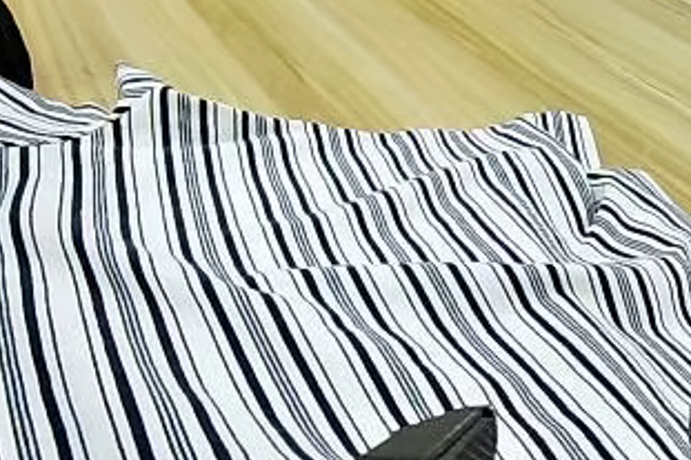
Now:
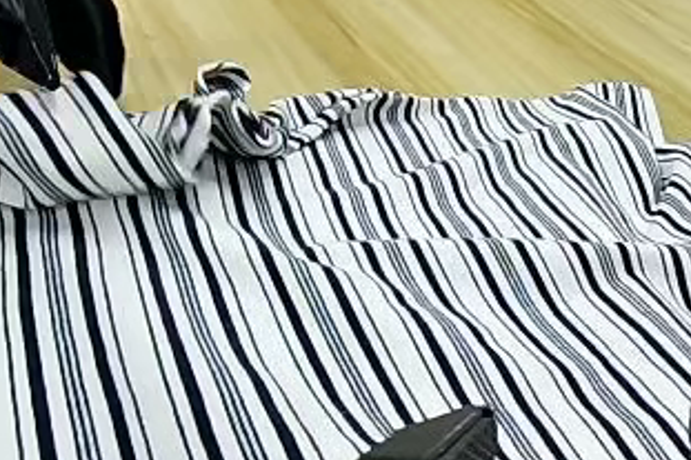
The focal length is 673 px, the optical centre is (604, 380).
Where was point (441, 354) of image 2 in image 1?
[376, 374]
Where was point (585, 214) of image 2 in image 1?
[519, 237]
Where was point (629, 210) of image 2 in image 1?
[563, 232]
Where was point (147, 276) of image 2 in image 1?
[92, 309]
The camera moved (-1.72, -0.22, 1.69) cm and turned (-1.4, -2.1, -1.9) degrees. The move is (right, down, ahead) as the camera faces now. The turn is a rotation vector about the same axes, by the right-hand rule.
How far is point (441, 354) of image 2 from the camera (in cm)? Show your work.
Same point in image 1: (376, 374)
Lens distortion: small
With the camera's turn undone = (376, 374) rotated by (1.4, 2.1, 1.9) degrees = (404, 351)
Parallax in x = 404 − 441 = -37 px
Pixels from centre = 404 − 604 = -200 px
Depth = (focal length × move right − pixels from centre × move ahead) ÷ parallax = (673 × (-1.72) − (-200) × 1.69) ÷ (-37) = (-1157.56 − (-338)) ÷ (-37) = -819.56 ÷ (-37) = 22.2 cm
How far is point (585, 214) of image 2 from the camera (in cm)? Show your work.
Same point in image 1: (519, 237)
Lens distortion: small
With the camera's turn undone = (519, 237) rotated by (1.4, 2.1, 1.9) degrees = (549, 218)
Parallax in x = 549 − 585 = -36 px
Pixels from centre = 549 − 604 = -55 px
Depth = (focal length × move right − pixels from centre × move ahead) ÷ parallax = (673 × (-1.72) − (-55) × 1.69) ÷ (-36) = (-1157.56 − (-92.95)) ÷ (-36) = -1064.61 ÷ (-36) = 29.6 cm
